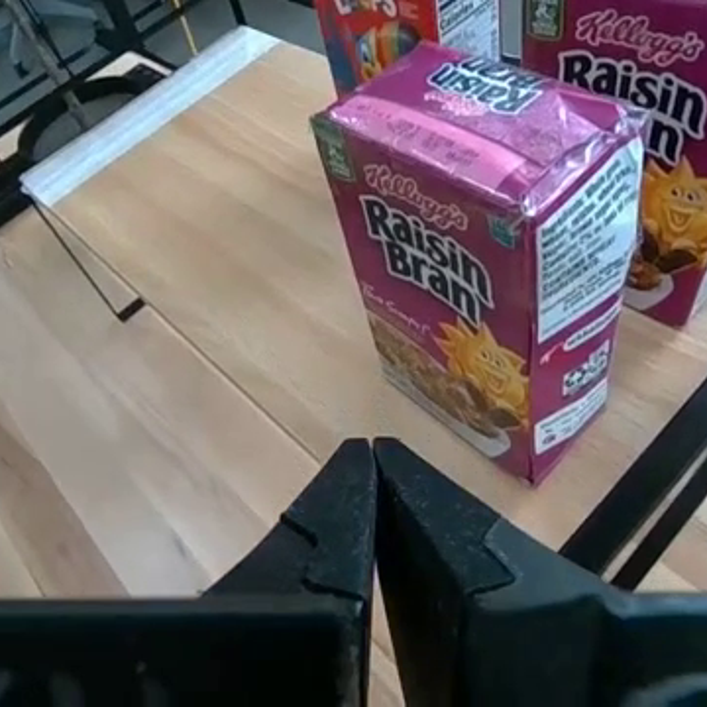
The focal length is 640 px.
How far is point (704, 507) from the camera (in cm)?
34.1
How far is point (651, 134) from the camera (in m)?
0.193
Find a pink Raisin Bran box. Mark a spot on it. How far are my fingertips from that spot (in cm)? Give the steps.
Where the fingertips would meet: pixel (378, 462), depth ≈ 10.9 cm
Pink Raisin Bran box: pixel (482, 158), depth ≈ 13.7 cm
Ahead = object depth − fingertip depth = 13.7 − 10.9 = 2.8 cm
Right of the fingertips ≈ 2.5 cm
Down from the fingertips ≈ -6.1 cm
Distance = √(ahead² + right² + down²) = √(2.8² + 2.5² + (-6.1)²) = 7.2 cm
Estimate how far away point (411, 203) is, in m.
0.160
